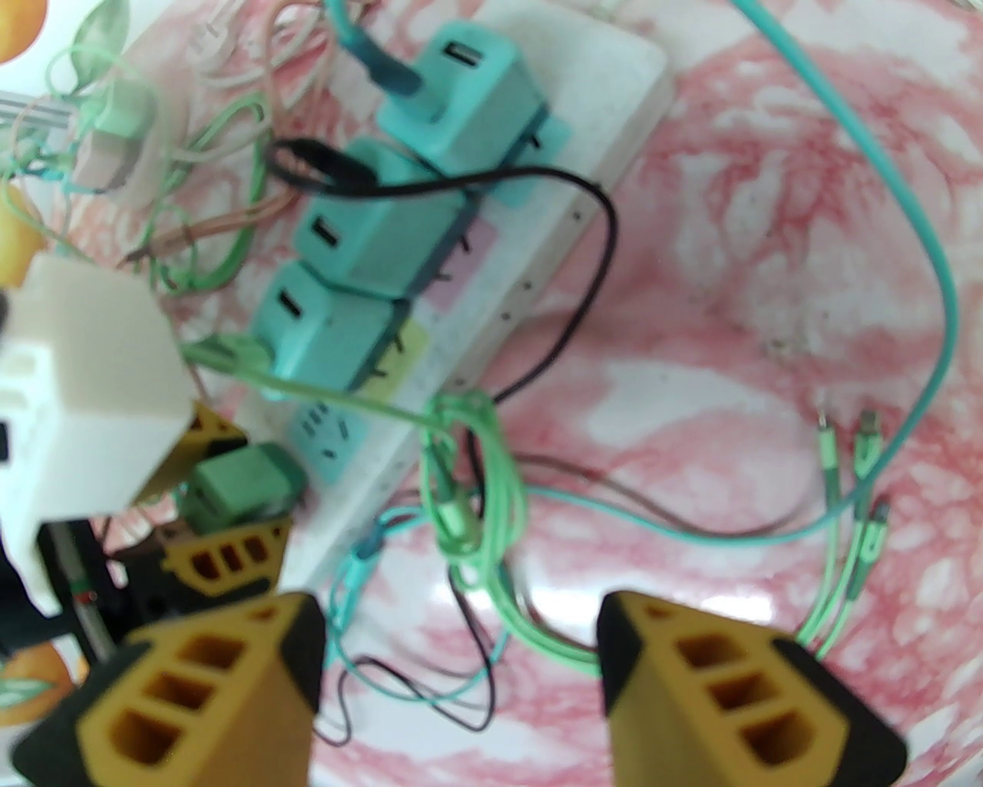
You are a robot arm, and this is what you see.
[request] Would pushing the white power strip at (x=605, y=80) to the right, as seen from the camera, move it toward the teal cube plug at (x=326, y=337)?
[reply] no
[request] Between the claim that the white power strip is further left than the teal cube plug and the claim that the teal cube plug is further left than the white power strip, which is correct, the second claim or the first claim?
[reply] the second claim
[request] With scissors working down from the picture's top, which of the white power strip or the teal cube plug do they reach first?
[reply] the white power strip
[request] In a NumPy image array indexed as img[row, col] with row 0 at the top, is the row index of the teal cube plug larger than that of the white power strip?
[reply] yes
